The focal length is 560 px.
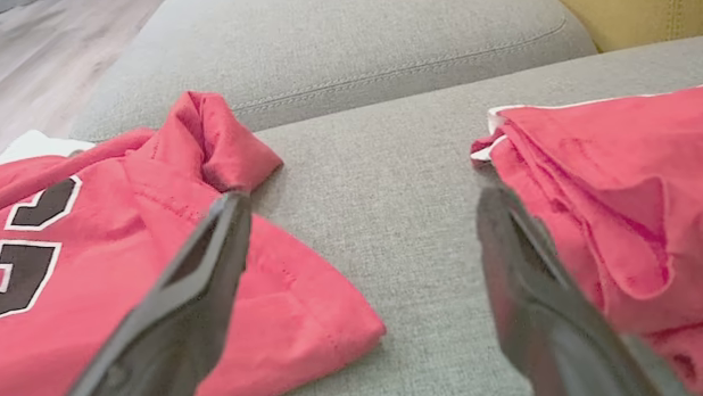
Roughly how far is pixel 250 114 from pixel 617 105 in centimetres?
36.2

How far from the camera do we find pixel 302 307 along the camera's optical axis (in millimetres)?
207

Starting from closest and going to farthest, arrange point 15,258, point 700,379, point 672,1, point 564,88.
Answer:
1. point 700,379
2. point 15,258
3. point 564,88
4. point 672,1

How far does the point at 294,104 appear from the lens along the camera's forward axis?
531 mm

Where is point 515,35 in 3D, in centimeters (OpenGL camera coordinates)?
(15.8, 15.6, -52.8)

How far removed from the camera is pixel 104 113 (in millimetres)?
569

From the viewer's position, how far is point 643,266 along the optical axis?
157 millimetres

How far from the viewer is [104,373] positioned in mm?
71

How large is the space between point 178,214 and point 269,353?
0.092 metres

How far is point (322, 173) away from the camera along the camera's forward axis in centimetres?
31.0

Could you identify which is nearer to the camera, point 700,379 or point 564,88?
point 700,379

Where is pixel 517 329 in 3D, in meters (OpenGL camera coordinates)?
(0.025, -0.020, -0.087)

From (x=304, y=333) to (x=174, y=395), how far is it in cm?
12.2

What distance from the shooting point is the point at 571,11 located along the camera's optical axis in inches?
24.12

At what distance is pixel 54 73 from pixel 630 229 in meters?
2.187

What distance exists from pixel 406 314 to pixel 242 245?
124 mm

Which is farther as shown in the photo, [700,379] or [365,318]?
[365,318]

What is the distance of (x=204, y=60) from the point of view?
0.586 meters

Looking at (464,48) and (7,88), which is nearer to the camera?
(464,48)

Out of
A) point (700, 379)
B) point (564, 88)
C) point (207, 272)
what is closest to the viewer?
point (207, 272)

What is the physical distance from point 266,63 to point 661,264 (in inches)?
18.27

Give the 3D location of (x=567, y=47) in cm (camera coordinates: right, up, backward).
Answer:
(20.9, 14.6, -53.4)

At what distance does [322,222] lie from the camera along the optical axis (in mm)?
268
